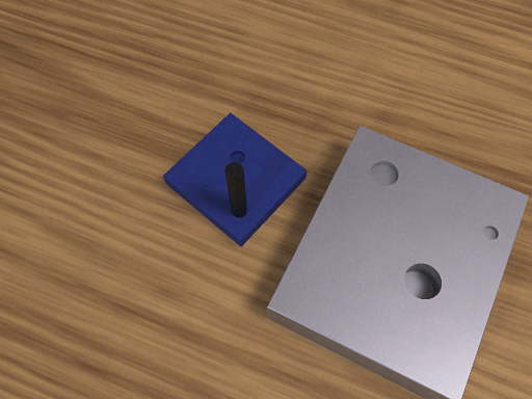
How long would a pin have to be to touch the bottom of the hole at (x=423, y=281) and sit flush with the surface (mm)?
17 mm

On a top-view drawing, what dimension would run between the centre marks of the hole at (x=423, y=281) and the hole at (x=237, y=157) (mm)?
141 mm

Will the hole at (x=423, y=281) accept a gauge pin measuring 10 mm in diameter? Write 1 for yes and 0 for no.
1

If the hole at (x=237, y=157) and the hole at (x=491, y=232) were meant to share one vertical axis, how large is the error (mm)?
164 mm

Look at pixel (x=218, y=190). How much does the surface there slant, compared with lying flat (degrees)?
0°

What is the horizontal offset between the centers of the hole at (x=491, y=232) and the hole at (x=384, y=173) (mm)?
71 mm

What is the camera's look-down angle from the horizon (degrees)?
66°

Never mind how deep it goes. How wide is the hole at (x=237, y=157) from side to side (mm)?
10 mm

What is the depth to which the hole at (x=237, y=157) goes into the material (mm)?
4 mm

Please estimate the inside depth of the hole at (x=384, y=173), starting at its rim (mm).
5 mm

